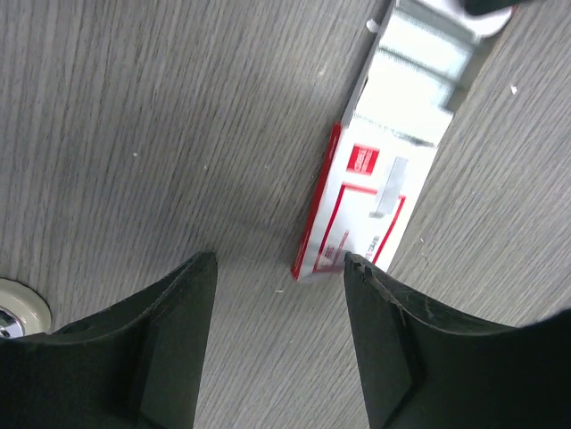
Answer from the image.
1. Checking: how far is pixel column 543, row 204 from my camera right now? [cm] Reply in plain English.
The distance between the lens and pixel column 543, row 204 is 16 centimeters.
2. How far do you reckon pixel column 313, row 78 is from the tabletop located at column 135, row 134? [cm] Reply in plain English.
The estimated distance from the tabletop located at column 135, row 134 to pixel column 313, row 78 is 7 centimeters.
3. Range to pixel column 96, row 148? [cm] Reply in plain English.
Measured from the camera, pixel column 96, row 148 is 13 centimeters away.
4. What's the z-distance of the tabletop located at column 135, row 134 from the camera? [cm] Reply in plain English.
Relative to the camera, the tabletop located at column 135, row 134 sits at a depth of 13 centimeters.
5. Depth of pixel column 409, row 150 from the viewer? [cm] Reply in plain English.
From the lens, pixel column 409, row 150 is about 13 centimeters away.
